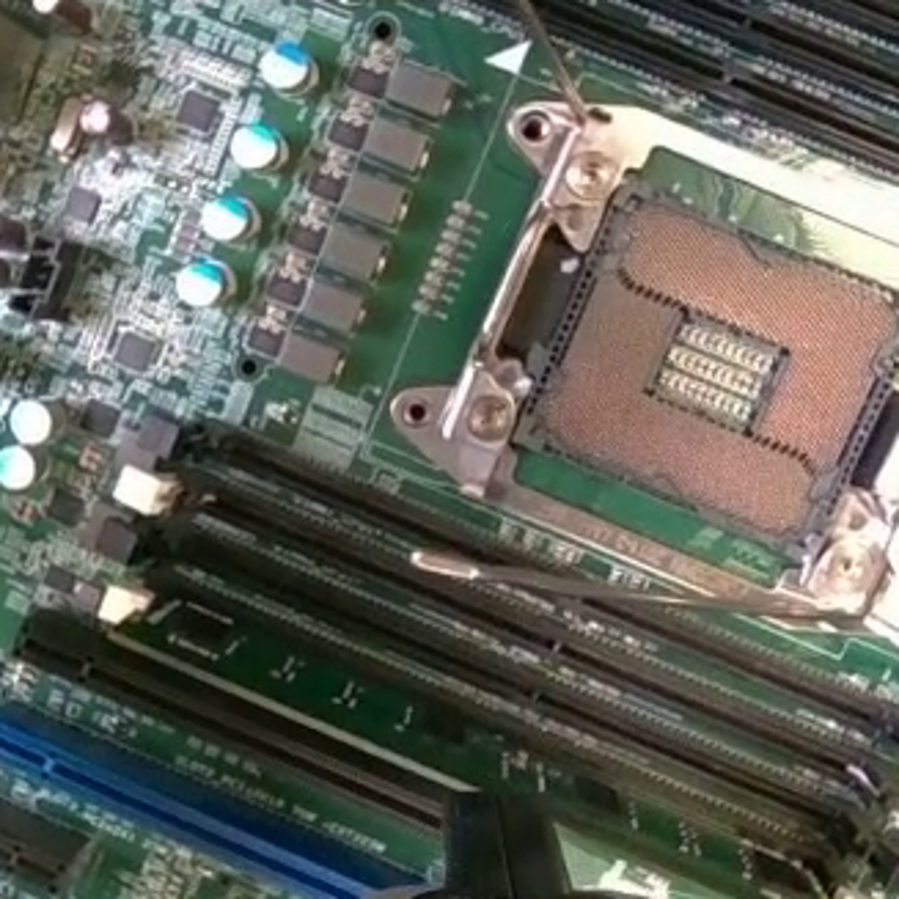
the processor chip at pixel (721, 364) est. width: 5.8 centimetres
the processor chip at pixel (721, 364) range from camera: 19.7 centimetres
